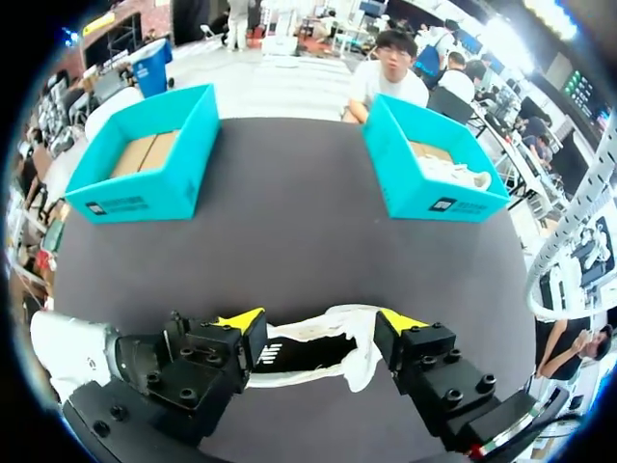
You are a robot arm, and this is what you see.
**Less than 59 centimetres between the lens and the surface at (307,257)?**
yes

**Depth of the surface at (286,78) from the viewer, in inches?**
Around 79.1 inches.

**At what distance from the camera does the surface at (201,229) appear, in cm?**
Close to 33.6 centimetres.

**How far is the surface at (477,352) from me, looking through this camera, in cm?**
Its depth is about 32.8 centimetres.

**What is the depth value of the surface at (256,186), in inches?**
Its depth is about 15.5 inches.

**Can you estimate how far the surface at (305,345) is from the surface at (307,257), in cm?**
I'd say 15.3 centimetres.

